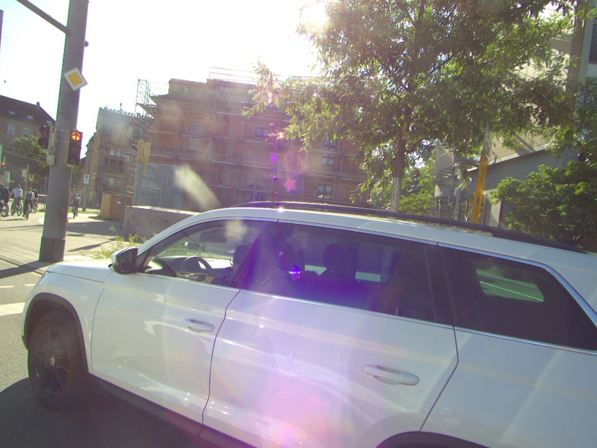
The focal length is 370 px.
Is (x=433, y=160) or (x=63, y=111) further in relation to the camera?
(x=63, y=111)

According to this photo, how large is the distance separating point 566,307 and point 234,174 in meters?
32.0

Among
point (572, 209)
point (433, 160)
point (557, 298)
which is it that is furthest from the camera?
point (572, 209)

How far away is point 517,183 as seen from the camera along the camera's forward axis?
21.4m

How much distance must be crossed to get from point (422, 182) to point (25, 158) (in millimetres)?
80636

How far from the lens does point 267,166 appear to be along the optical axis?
3147 centimetres

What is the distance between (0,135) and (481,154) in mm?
92452

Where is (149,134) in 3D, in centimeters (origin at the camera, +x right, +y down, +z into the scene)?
(-1367, -790, 3325)

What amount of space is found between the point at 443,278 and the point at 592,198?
20870mm

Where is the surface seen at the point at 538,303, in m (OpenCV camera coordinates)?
(1.00, 0.32, 1.59)

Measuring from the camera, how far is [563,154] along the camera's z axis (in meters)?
4.22

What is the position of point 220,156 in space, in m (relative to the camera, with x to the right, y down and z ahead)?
(-7.04, -5.86, 32.89)

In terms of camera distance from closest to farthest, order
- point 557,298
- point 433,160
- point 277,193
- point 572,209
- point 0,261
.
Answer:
point 557,298 < point 433,160 < point 0,261 < point 572,209 < point 277,193

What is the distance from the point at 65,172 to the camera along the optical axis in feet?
28.4

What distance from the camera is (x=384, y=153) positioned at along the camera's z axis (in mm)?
5039

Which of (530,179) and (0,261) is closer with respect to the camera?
(0,261)

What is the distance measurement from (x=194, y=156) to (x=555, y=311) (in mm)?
33797

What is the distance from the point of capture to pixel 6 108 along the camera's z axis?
73099mm

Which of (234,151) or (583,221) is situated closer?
(583,221)

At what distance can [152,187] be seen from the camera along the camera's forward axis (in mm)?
24097

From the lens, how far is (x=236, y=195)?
106 feet

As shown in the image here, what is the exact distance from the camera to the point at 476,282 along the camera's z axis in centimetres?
163

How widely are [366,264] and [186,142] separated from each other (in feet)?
111
